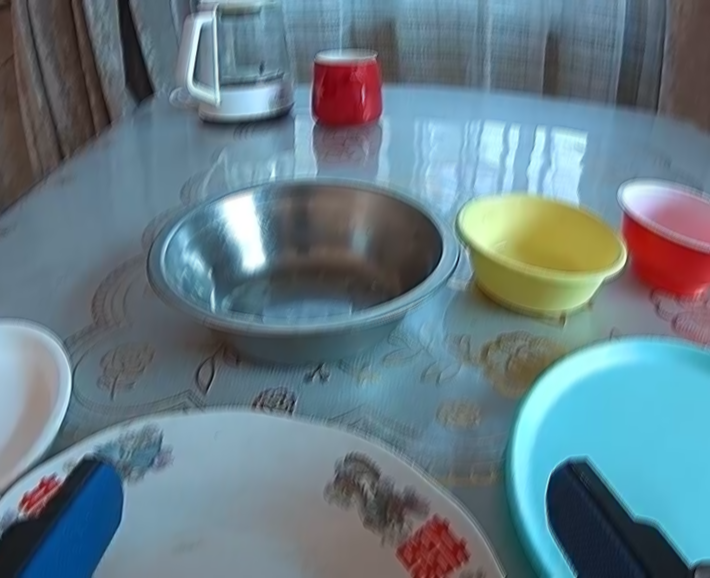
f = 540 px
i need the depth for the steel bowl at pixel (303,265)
35.9 cm
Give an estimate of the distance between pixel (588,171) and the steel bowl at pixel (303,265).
37.3 cm
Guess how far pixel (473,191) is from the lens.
49.3 cm
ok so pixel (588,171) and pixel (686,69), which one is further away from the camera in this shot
Pixel (686,69)
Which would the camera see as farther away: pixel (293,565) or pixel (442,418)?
Pixel (442,418)
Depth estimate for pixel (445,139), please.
61.9 cm
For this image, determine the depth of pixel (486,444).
24.3 cm
